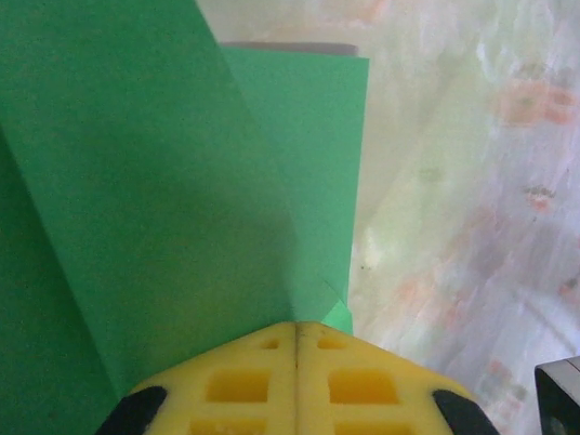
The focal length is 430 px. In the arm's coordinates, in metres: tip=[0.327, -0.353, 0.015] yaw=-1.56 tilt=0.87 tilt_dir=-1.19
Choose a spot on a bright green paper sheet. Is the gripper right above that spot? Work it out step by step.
Bright green paper sheet: pixel (187, 166)
Spot straight below the gripper: (297, 317)
Error right in the image ≈ -0.028 m
Error up in the image ≈ 0.038 m
Image right, in the arm's axes = (cos(yaw), sin(yaw)) = (cos(-1.56), sin(-1.56)) = (0.011, -1.000)
Image up, in the arm's axes = (-sin(yaw), cos(yaw)) = (1.000, 0.011)
Move = error right × image right + error up × image up = -0.028 × (0.011, -1.000) + 0.038 × (1.000, 0.011) = (0.038, 0.028) m
New position = tip + move = (0.327, -0.353) + (0.038, 0.028) = (0.365, -0.325) m
Length of the move = √(0.038² + 0.028²) = 0.047 m
Lined up (within 0.02 m)? 0.047 ≥ 0.02, so no
